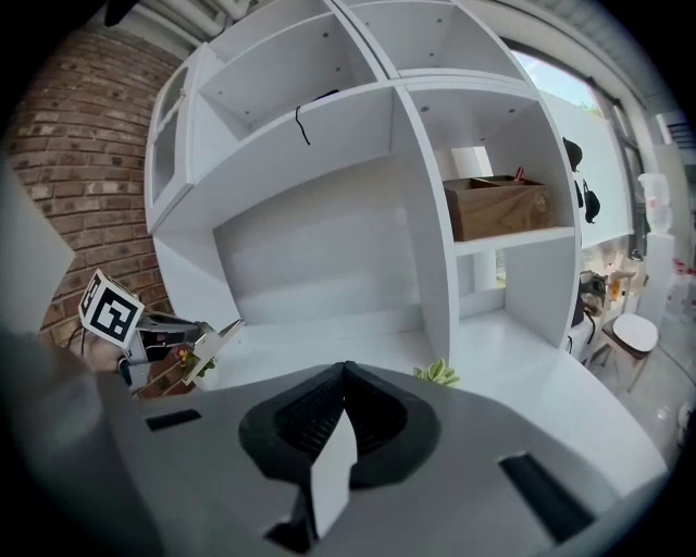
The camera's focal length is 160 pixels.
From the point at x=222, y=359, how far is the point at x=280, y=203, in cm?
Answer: 61cm.
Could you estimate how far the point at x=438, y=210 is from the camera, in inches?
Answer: 7in.
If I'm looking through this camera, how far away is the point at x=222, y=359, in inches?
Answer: 19in.
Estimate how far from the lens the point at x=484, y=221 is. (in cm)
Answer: 18cm.
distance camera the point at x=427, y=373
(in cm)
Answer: 21cm.
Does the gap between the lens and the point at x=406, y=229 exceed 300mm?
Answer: Yes.
